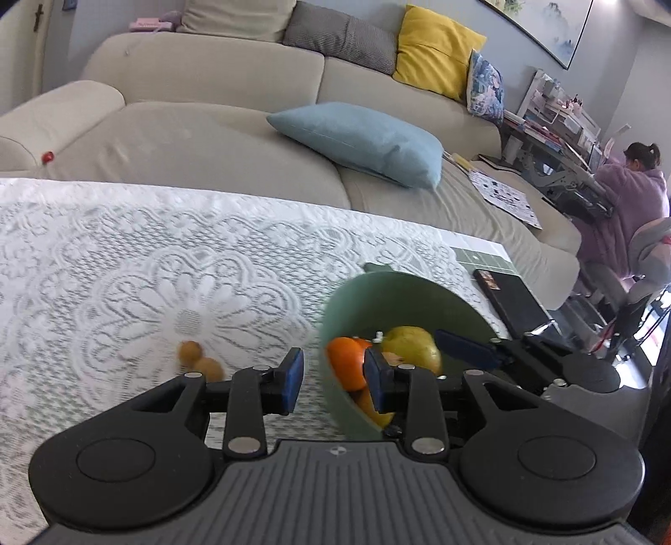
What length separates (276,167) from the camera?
62.6 cm

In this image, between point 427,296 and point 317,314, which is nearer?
point 427,296

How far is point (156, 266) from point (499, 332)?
0.490 meters

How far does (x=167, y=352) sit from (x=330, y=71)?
1189 millimetres

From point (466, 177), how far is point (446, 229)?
0.466 meters

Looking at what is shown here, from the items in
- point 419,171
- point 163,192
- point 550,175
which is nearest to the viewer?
point 163,192

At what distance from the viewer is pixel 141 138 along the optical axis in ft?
1.843

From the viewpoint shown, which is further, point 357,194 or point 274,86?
point 274,86

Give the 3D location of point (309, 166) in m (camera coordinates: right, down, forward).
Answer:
(-0.063, -0.259, 0.683)

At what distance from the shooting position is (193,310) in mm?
304

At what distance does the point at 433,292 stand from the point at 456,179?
75.5 cm

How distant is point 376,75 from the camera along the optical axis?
108.4cm

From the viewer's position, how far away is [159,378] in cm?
23.7

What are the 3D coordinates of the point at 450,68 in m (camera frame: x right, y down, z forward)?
(0.519, -0.963, 1.121)

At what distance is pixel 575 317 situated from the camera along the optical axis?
4.185 feet

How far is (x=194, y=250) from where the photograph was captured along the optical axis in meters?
0.372

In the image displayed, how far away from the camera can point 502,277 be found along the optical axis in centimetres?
55.1

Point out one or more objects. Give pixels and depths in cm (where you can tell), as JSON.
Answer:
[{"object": "beige sofa", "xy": [210, 105]}, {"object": "yellow pear-like fruit", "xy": [413, 348], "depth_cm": 28.0}, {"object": "green bowl", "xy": [403, 293], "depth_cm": 32.8}, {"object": "person", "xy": [629, 197]}]
